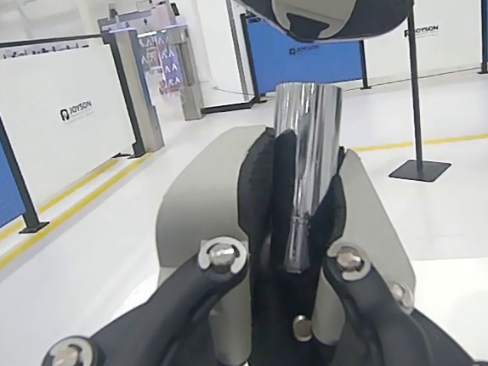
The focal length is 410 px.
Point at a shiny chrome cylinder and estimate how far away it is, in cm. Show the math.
Pixel: (309, 109)
Edge pixels: (302, 270), (309, 83)
Apparent size = √((309 − 302)² + (270 − 83)²) = 187 px
Actual size ≈ 4.9 cm
Depth = focal length × actual size / apparent size = 410 × 4.9 / 187 = 10.7 cm
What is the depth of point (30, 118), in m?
2.680
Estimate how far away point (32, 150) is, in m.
2.693
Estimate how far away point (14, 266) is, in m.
2.172
